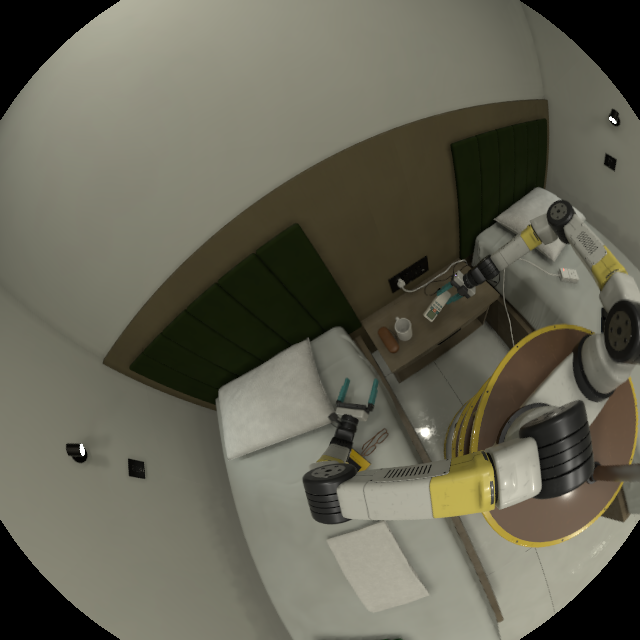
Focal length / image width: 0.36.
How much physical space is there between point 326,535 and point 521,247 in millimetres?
1263

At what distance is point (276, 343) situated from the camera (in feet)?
3.577

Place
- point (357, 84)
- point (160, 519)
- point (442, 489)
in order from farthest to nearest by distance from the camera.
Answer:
1. point (160, 519)
2. point (357, 84)
3. point (442, 489)

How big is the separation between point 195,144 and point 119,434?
4.019ft

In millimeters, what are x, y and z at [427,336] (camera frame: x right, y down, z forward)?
(525, 81, 1025)

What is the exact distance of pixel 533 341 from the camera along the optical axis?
15.63 inches

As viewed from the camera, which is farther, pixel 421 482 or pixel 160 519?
pixel 160 519

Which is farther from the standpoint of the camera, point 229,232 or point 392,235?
point 392,235

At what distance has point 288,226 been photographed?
725mm

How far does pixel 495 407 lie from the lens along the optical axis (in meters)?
0.384

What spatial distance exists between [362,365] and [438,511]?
0.767m

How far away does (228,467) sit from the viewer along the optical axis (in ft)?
3.155

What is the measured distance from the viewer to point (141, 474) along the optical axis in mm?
648

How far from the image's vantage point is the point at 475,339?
1.260m

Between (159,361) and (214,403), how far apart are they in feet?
1.786

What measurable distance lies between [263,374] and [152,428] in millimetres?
725

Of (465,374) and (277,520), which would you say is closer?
(277,520)

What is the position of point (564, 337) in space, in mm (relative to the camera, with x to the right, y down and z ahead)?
(644, 46, 346)

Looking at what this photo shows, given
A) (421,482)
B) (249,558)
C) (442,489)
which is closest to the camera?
(442,489)

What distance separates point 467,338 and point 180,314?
1.623 metres

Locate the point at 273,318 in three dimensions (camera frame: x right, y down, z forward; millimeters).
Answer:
(-201, -6, 967)

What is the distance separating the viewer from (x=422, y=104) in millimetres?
508

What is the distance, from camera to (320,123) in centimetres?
51.8
